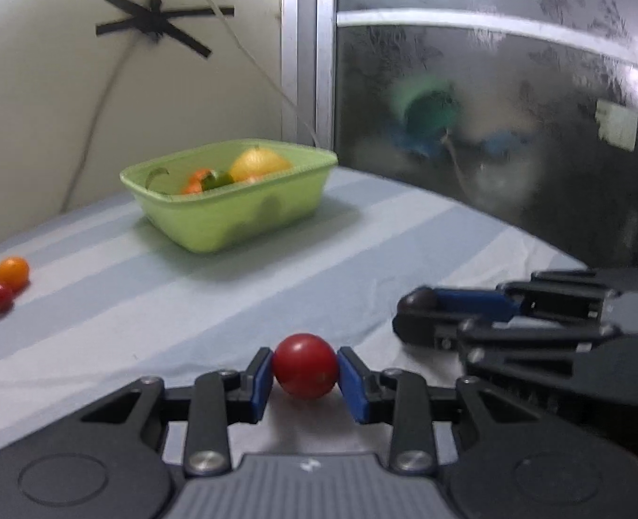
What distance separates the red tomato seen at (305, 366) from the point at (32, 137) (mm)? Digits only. 485
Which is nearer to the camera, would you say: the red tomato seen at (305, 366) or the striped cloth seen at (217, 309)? red tomato
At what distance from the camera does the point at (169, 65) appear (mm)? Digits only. 451
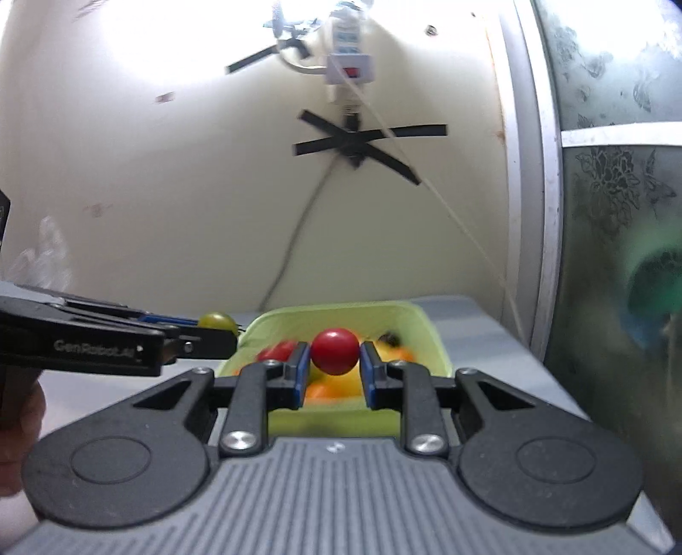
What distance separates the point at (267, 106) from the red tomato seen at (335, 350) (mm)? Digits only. 437
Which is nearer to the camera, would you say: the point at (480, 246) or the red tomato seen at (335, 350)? red tomato seen at (335, 350)
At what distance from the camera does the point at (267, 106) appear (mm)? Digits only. 443
